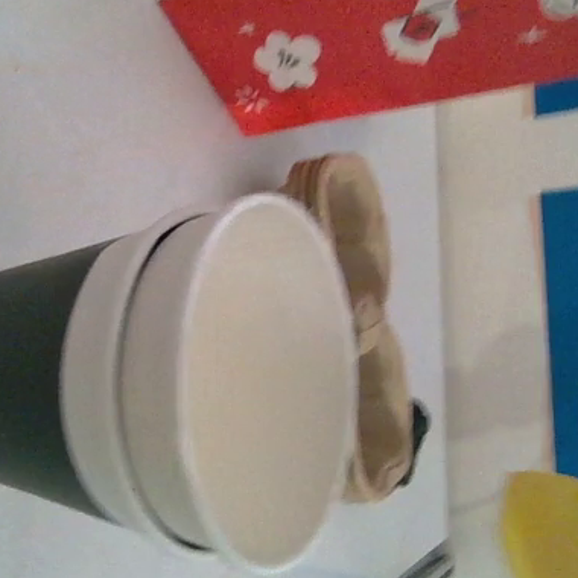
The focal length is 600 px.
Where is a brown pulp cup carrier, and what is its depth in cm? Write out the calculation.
Position in the image: (355, 204)
Edges: (323, 157), (392, 488)
Size in pixels = √((392 − 323)² + (488 − 157)²) = 338 px
True size ≈ 21.2 cm
Depth = focal length × true size / size in pixels = 600 × 21.2 / 338 = 37.6 cm
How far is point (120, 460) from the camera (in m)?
0.112
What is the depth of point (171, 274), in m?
0.116
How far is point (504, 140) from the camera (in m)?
0.865
